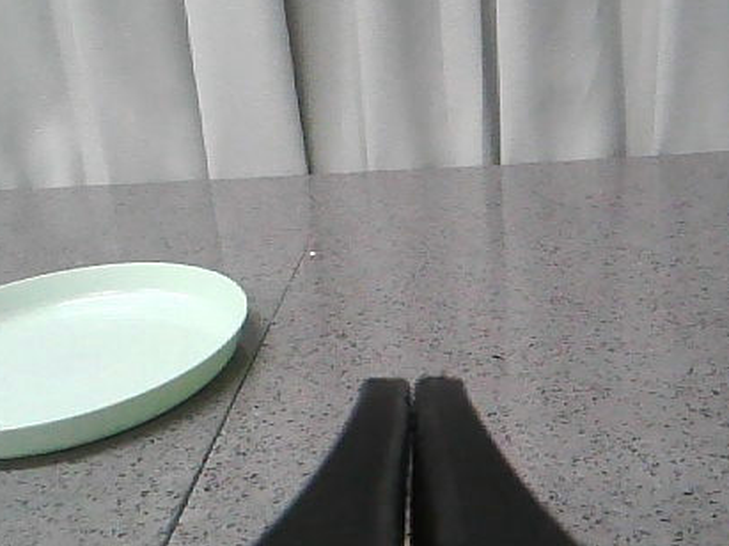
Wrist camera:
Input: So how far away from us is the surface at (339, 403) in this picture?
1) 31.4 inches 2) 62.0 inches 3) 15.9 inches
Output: 3
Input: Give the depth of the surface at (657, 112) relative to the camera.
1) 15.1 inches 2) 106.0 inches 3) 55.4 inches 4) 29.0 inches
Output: 4
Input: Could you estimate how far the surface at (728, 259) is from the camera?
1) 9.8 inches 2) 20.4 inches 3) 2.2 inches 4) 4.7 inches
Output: 2
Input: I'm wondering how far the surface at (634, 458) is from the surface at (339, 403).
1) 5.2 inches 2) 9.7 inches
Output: 1
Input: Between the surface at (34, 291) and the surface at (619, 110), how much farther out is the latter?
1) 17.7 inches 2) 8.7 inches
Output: 2
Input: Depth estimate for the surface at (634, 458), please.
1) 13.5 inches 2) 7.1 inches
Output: 1
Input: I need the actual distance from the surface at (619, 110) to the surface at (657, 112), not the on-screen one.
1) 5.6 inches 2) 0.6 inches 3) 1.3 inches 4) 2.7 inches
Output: 3
